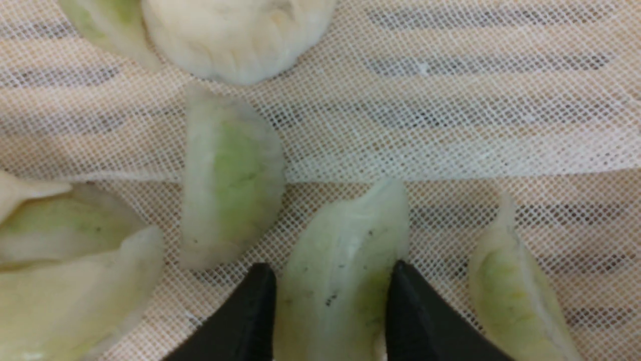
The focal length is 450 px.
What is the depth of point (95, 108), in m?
0.129
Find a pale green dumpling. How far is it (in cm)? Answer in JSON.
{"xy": [234, 161], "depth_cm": 10.5}
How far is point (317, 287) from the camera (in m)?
0.107
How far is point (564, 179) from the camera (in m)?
0.123
